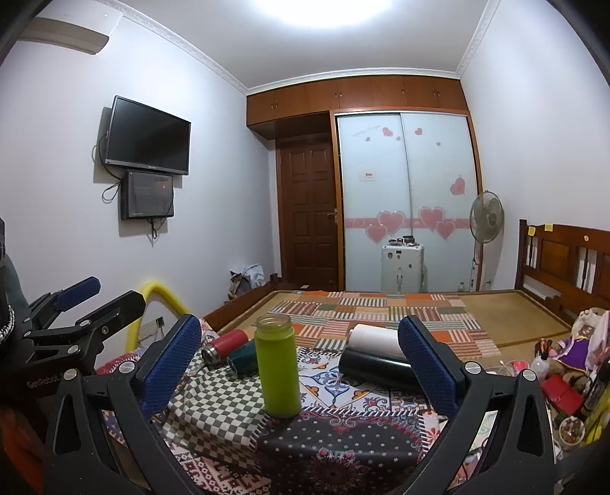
**Question:** Depth to the surface at [256, 66], please. In meters, please. Tell me briefly.
**Answer:** The surface at [256, 66] is at a depth of 1.86 m.

**Question:** How far away does the surface at [450, 166] sit from the point where this was shot, in meters? Answer in a sentence.
**Answer:** The distance between the lens and the surface at [450, 166] is 1.89 m.

**Question:** Which lies at the greater depth: the surface at [184, 166] or the surface at [440, 262]? Answer in a sentence.
**Answer:** Between the surface at [184, 166] and the surface at [440, 262], the one lying at greater depth is the surface at [440, 262].

